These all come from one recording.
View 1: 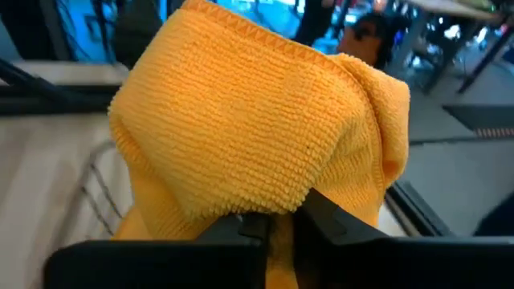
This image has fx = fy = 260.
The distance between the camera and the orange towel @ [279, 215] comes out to 8.0 centimeters.
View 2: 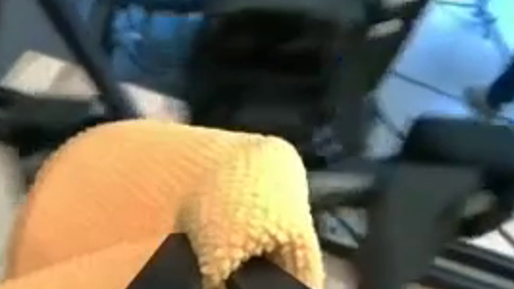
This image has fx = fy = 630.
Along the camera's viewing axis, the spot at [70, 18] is 54.8 centimeters out.
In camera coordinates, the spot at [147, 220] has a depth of 11.9 centimeters.
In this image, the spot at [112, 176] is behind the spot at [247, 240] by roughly 3.0 centimeters.
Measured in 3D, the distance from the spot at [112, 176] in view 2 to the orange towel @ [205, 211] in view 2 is 3.2 centimeters.
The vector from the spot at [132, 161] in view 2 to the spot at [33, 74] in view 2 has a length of 65.1 centimeters.
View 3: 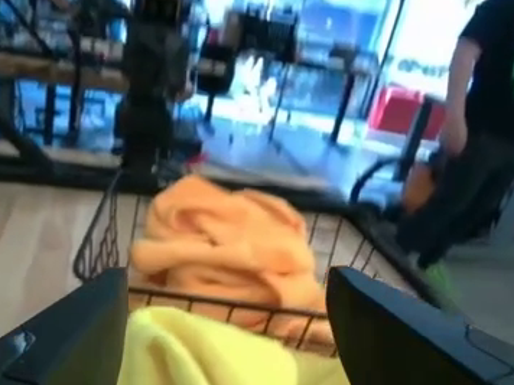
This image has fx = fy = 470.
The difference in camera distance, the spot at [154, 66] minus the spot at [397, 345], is 41.7 centimeters.
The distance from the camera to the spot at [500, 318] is 235.4 centimeters.
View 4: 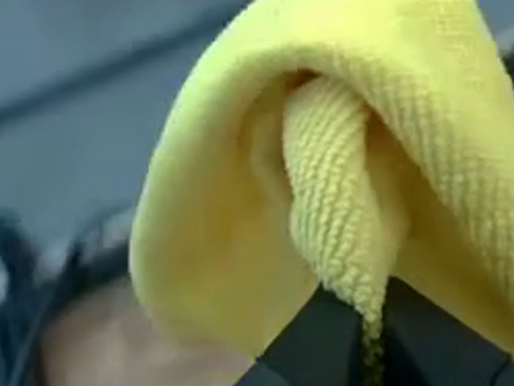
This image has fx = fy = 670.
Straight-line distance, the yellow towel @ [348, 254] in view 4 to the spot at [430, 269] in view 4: 2.1 centimeters.
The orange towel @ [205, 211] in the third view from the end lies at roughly 10.3 centimeters from the camera.
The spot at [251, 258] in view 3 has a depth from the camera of 36.9 centimeters.
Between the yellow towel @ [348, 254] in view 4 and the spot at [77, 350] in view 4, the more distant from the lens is the spot at [77, 350] in view 4.
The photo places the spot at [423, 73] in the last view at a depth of 9.9 centimeters.
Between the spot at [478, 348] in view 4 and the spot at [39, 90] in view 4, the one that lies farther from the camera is the spot at [39, 90] in view 4.
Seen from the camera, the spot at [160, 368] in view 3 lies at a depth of 21.8 centimeters.
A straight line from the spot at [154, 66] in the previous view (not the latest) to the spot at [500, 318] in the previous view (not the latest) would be 235.4 centimeters long.
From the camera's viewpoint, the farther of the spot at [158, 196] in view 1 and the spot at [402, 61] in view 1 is the spot at [402, 61] in view 1.
